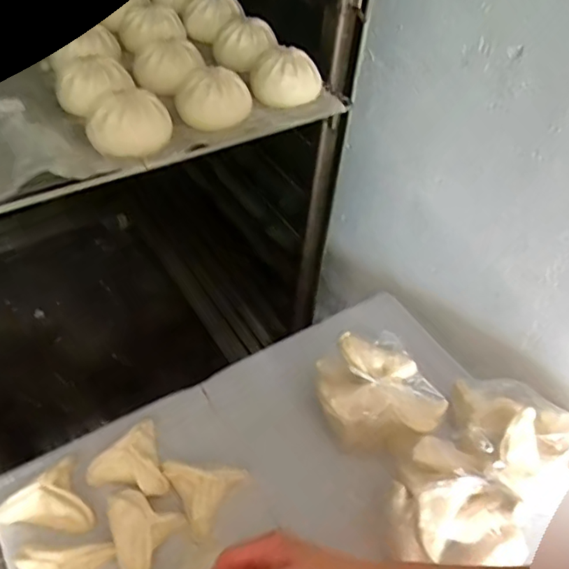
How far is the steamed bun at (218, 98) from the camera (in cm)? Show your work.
Edge pixels: (174, 98), (252, 98)
Actual size ≈ 8.6 cm
Size in the image = 252 − 174 = 78 px
Focal length ≈ 540 px
Distance = focal length × actual size ÷ size in the image = 540 × 8.6 ÷ 78 = 59.5 cm
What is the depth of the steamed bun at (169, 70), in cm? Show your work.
Edge pixels: (141, 86), (189, 40)
Actual size ≈ 8.0 cm
Size in the image = √((189 − 141)² + (86 − 40)²) = 66 px
Distance = focal length × actual size ÷ size in the image = 540 × 8.0 ÷ 66 = 65.5 cm
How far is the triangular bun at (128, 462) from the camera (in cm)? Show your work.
Edge pixels: (86, 481), (168, 481)
Actual size ≈ 10.8 cm
Size in the image = 168 − 86 = 82 px
Distance = focal length × actual size ÷ size in the image = 540 × 10.8 ÷ 82 = 71.1 cm
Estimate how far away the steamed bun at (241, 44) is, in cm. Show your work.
Edge pixels: (218, 64), (265, 21)
Actual size ≈ 8.1 cm
Size in the image = √((265 − 218)² + (64 − 21)²) = 64 px
Distance = focal length × actual size ÷ size in the image = 540 × 8.1 ÷ 64 = 68.3 cm
